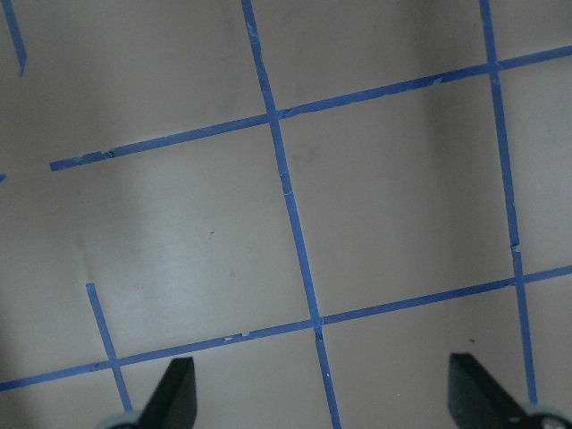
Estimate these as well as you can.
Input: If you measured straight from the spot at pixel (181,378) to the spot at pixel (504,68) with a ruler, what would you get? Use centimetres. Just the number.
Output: 45
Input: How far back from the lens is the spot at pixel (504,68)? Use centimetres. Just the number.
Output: 44
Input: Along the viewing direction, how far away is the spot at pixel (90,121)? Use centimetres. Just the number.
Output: 45
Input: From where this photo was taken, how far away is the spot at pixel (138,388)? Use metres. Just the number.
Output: 0.50
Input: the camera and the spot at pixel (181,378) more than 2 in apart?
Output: yep
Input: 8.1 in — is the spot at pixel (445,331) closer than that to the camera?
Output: nope
